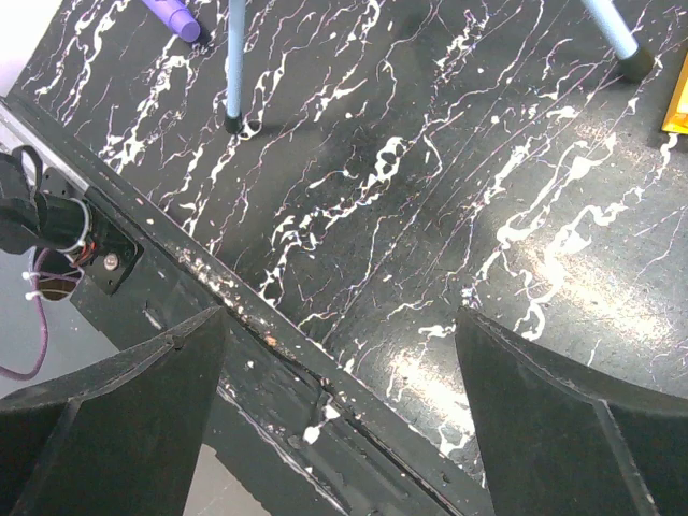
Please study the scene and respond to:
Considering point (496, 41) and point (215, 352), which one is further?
point (496, 41)

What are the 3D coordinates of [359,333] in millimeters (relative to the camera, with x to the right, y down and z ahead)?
(14, 65, 382)

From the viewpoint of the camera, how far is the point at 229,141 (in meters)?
0.455

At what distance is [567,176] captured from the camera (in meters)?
0.339

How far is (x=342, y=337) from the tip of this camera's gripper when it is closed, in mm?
243

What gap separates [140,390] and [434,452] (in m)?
0.318

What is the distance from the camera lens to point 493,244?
0.352m

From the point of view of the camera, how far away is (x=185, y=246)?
46.9 cm

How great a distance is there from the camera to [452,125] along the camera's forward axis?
375 millimetres

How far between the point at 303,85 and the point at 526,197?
24.6 cm

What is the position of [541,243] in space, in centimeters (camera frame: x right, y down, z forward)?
(15.9, -1.5, 34.0)

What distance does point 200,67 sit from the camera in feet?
1.576

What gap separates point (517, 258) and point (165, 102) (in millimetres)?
425

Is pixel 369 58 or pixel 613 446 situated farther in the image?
pixel 369 58

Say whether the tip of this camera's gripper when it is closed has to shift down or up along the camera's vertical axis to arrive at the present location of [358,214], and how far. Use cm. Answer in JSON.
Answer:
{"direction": "up", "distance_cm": 6.4}

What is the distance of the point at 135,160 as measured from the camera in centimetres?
49.8

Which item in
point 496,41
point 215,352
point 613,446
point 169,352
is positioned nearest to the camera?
point 613,446

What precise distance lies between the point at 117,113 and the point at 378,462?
1.636 ft

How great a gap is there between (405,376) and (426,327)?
0.046 m

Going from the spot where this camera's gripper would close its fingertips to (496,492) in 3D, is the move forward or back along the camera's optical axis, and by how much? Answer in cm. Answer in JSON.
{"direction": "back", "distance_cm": 3.9}

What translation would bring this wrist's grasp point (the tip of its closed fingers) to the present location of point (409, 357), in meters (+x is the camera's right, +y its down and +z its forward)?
(0.057, 0.063, 0.216)

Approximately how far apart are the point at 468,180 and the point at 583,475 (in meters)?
0.321

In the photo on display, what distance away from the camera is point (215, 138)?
462 millimetres

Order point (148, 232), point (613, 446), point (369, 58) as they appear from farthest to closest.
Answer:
point (148, 232)
point (369, 58)
point (613, 446)

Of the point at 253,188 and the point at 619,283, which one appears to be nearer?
the point at 619,283

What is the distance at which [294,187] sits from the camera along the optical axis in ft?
1.384

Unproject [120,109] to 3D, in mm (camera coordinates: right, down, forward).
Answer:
(-276, -189, 516)
